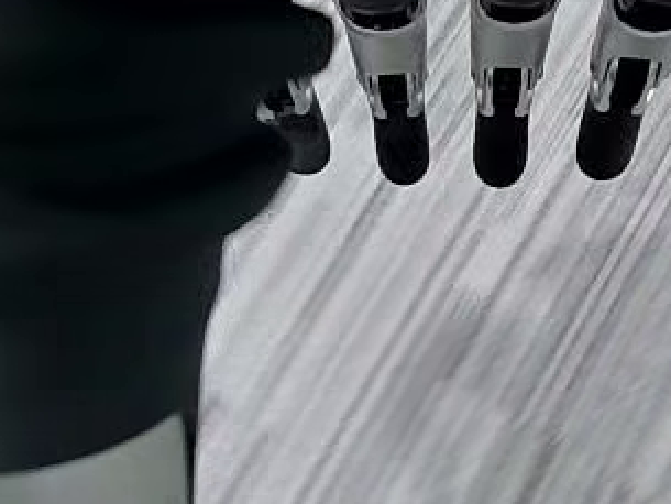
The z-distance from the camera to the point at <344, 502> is 61.3 centimeters.
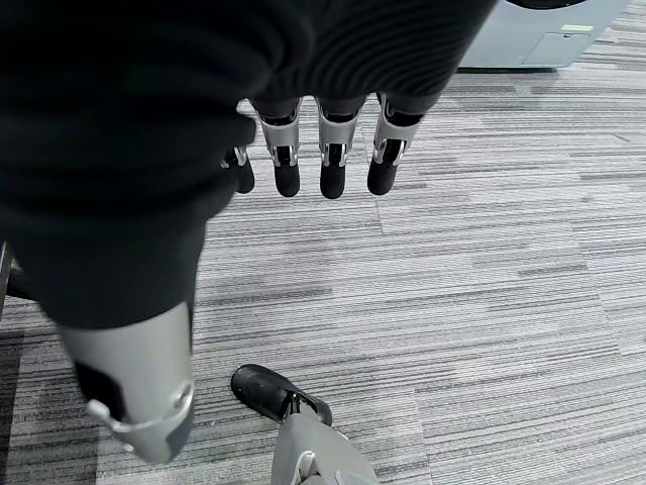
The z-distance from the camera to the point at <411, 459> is 53.4 centimeters.
